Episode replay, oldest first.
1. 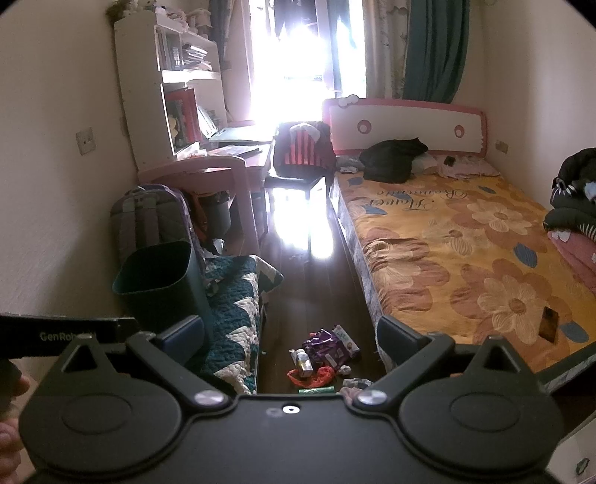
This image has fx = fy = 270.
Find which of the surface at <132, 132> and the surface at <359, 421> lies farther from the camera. surface at <132, 132>
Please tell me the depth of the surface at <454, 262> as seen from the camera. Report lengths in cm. 99.5
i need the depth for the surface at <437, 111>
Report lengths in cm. 184.0
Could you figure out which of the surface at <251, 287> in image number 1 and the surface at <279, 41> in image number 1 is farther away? surface at <279, 41> in image number 1
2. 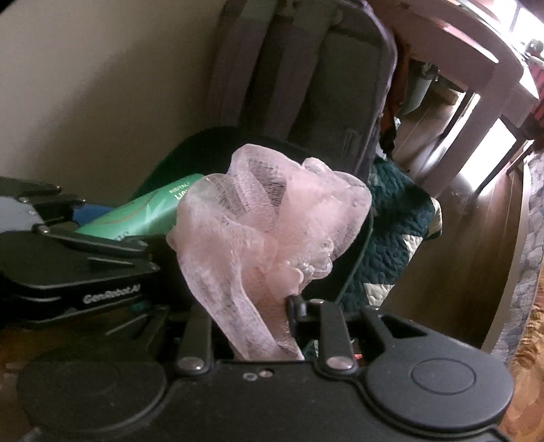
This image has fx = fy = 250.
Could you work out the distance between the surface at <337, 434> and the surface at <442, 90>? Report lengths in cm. 178.8
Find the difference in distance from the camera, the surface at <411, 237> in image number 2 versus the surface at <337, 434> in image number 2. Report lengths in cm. 46.1
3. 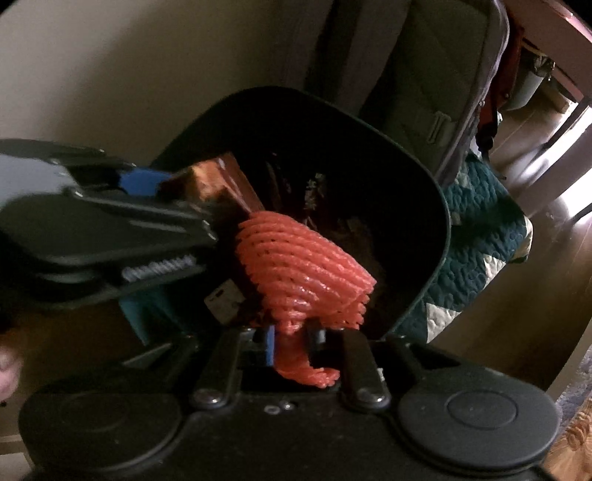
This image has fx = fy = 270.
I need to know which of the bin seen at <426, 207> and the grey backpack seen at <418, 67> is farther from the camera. grey backpack
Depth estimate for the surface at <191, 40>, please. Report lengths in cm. 30.2
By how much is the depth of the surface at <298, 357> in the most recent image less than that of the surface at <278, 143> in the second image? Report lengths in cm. 14.0
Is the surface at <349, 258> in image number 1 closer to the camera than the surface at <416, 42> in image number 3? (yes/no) No.
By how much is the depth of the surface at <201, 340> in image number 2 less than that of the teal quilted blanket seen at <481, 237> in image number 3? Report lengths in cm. 34.2
